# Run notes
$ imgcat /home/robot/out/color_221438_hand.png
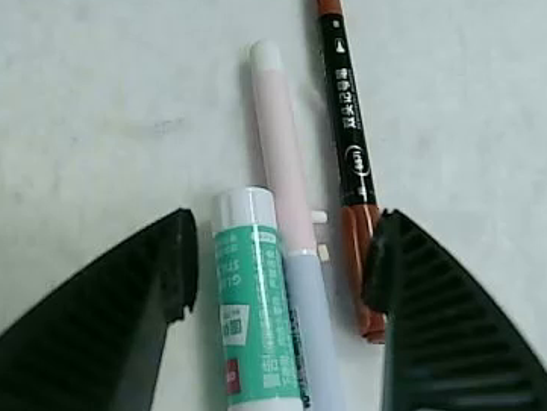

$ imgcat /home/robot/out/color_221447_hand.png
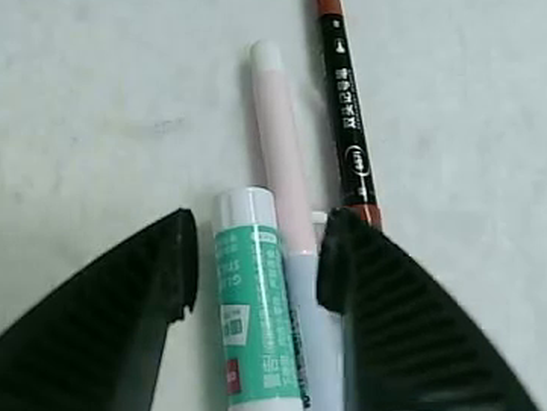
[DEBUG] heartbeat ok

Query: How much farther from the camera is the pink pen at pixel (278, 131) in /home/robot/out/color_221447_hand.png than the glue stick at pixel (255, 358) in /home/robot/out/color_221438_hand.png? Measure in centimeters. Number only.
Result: 4.8
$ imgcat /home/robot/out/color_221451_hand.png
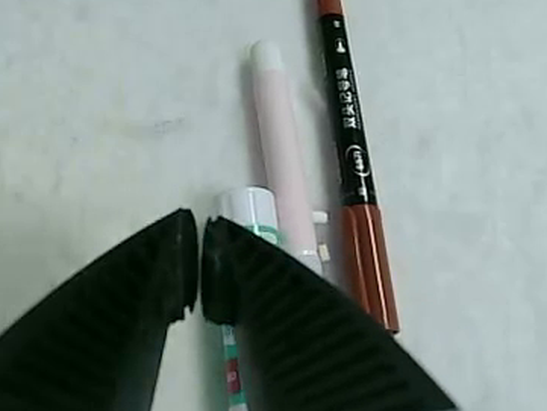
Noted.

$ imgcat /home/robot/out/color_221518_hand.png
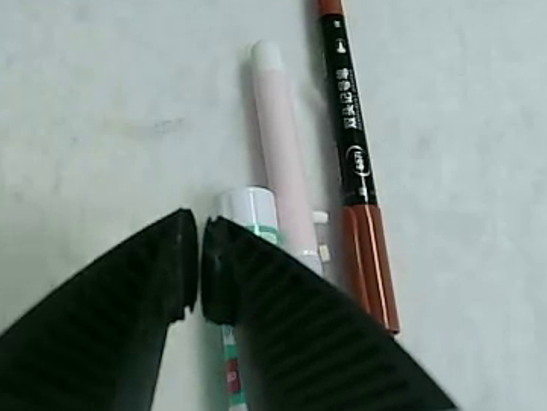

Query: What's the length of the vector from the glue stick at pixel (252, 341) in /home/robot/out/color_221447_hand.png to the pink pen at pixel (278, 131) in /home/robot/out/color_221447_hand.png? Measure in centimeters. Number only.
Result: 8.5
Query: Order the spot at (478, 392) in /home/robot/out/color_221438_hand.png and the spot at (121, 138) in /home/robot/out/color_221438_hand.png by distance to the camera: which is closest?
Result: spot at (478, 392) in /home/robot/out/color_221438_hand.png
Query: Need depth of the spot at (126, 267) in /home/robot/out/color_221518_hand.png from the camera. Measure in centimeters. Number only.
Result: 12.0
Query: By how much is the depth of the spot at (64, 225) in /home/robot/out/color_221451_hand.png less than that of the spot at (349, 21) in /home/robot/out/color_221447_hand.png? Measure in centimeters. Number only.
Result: 6.3
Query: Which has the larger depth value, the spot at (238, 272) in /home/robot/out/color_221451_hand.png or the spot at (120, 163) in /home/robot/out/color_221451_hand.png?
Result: spot at (120, 163) in /home/robot/out/color_221451_hand.png
